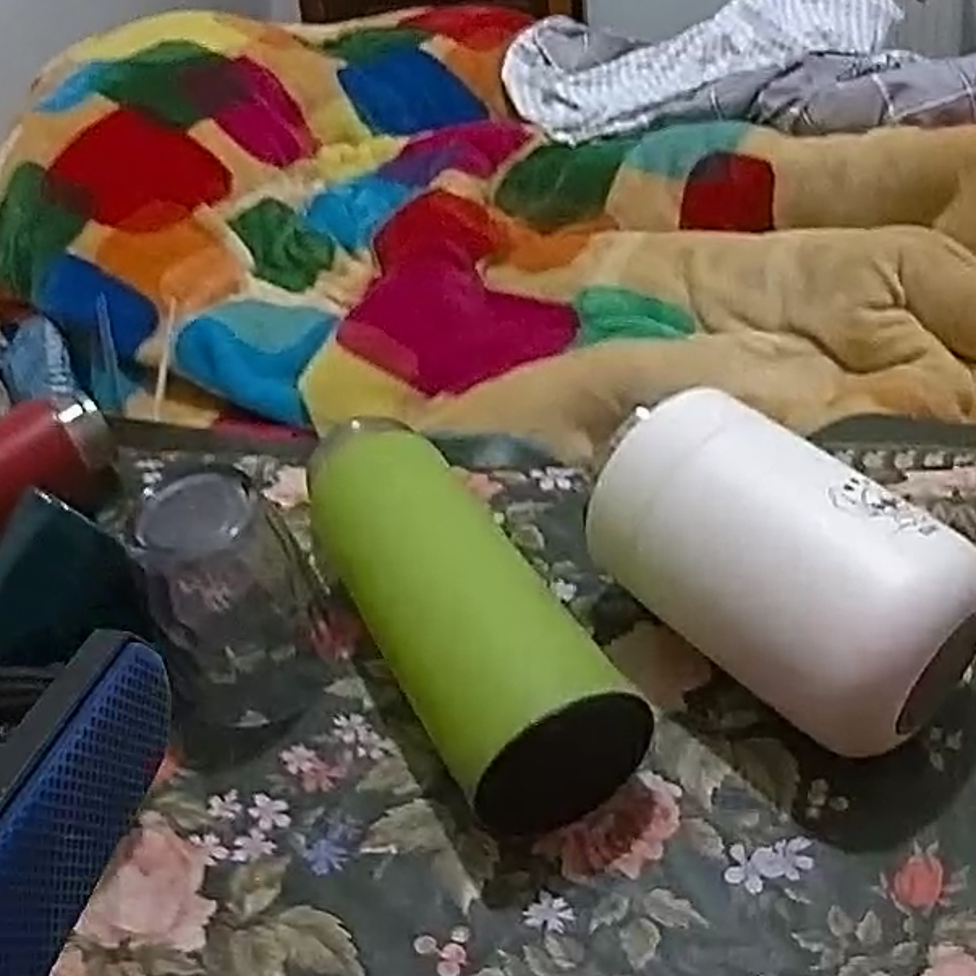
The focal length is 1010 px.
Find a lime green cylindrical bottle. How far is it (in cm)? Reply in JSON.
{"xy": [531, 716], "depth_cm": 28.2}
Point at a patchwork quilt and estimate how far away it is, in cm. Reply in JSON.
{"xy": [306, 227], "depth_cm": 90.4}
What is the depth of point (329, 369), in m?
0.68
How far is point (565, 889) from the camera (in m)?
0.29
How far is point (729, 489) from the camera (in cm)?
33.0
